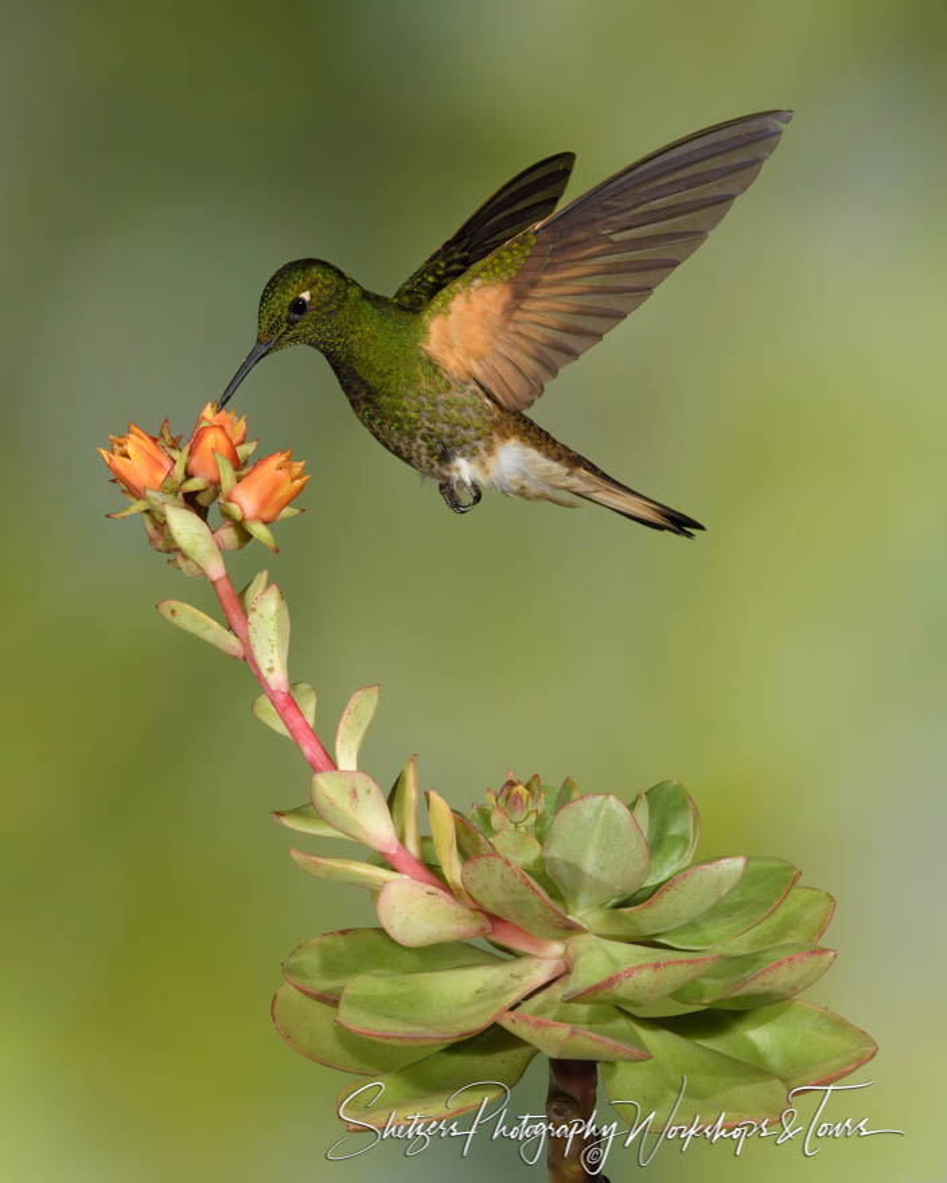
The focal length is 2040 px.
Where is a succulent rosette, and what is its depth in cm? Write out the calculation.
Location: (556, 953)
Opposite edges: (301, 945), (875, 1046)
Size in pixels = √((875 - 301)² + (1046 - 945)²) = 583 px
True size ≈ 8.7 cm
Depth = focal length · true size / size in pixels = 2040 · 8.7 / 583 = 30.4 cm
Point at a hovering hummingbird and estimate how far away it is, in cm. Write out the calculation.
Location: (514, 316)
Opposite edges: (219, 405), (788, 118)
Size in pixels = √((788 - 219)² + (405 - 118)²) = 637 px
True size ≈ 11.6 cm
Depth = focal length · true size / size in pixels = 2040 · 11.6 / 637 = 37.1 cm
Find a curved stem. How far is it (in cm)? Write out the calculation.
Location: (328, 765)
Opposite edges: (210, 582), (554, 959)
Size in pixels = √((554 - 210)² + (959 - 582)²) = 510 px
True size ≈ 7.7 cm
Depth = focal length · true size / size in pixels = 2040 · 7.7 / 510 = 30.8 cm
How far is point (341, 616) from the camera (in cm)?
48.2
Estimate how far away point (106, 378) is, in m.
0.48
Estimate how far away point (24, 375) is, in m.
0.48
